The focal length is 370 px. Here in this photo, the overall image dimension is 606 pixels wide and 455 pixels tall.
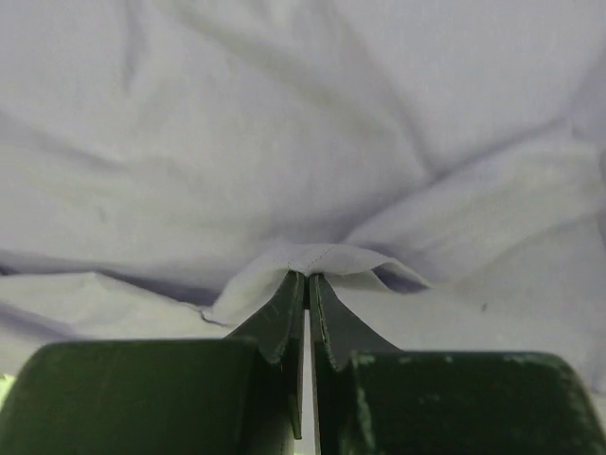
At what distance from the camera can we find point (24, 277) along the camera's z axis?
26.2 cm

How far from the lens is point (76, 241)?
24.9 centimetres

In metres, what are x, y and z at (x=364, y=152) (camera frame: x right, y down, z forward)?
(0.029, -0.044, 0.200)

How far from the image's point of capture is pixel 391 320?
22.2 centimetres

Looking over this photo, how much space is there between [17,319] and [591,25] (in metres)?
0.399

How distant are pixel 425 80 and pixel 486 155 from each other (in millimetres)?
49

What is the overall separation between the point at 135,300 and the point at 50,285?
0.222ft

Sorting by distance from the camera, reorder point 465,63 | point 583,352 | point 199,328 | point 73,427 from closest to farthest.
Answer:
1. point 73,427
2. point 465,63
3. point 583,352
4. point 199,328

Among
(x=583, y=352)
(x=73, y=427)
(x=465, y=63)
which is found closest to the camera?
(x=73, y=427)

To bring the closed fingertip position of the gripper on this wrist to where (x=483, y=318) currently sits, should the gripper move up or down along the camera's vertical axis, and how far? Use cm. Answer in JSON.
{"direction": "down", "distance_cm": 3.0}

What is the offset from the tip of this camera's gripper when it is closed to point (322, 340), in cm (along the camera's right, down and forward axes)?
(0.4, 0.5, -7.1)

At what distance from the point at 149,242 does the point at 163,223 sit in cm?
1.7

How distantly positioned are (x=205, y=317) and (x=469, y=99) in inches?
7.76

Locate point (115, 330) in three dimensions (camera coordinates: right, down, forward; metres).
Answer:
(-0.139, 0.069, 0.263)

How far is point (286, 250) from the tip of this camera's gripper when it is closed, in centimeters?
5.7

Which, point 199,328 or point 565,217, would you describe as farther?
point 199,328

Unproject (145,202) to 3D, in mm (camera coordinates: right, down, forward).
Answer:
(-104, -19, 232)

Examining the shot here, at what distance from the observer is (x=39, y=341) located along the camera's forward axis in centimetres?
27.3

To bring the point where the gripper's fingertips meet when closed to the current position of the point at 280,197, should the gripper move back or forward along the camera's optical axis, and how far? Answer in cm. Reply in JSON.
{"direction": "forward", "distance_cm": 6.6}

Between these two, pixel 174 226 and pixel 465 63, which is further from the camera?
pixel 174 226

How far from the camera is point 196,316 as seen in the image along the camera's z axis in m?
0.242

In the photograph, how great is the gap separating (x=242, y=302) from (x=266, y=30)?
15.0 centimetres

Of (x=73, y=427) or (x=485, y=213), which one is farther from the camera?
(x=485, y=213)

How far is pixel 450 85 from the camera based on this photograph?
185 mm

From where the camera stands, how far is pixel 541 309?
0.202 m

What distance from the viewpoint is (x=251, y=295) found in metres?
0.213

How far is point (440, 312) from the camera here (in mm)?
215
